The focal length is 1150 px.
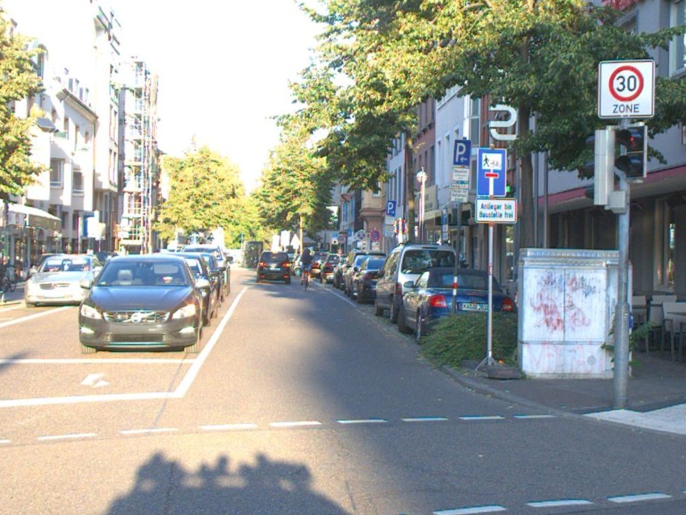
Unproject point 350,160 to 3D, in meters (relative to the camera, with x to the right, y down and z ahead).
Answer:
(0.21, -2.64, 32.76)

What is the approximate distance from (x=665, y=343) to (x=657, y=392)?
260 inches

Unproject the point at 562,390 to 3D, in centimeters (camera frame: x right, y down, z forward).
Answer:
(257, 149, 1340)

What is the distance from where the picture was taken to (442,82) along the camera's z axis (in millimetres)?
17444

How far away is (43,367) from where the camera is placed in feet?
49.1

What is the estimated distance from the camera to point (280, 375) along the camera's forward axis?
14.6m

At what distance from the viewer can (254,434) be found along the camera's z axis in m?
9.68

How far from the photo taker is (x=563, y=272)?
15302 mm

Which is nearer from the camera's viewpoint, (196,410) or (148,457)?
(148,457)

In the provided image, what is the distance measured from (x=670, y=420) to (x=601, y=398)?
1523 mm

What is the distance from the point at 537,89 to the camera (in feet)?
55.1

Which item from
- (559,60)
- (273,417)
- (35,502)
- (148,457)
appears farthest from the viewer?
(559,60)

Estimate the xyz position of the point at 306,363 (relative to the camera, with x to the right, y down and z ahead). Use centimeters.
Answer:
(-51, 141, 1601)

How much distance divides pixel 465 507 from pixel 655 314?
497 inches

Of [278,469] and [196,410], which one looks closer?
[278,469]

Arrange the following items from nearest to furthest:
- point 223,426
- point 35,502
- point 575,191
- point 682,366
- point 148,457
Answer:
point 35,502, point 148,457, point 223,426, point 682,366, point 575,191

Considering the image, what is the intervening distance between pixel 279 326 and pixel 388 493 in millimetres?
16091

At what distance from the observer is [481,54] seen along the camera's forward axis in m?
17.2

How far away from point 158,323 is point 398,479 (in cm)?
953

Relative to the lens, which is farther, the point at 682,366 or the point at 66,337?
the point at 66,337

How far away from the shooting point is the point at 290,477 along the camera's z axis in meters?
7.78

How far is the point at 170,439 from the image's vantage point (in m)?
9.26

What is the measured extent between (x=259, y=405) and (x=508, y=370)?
4.69 meters
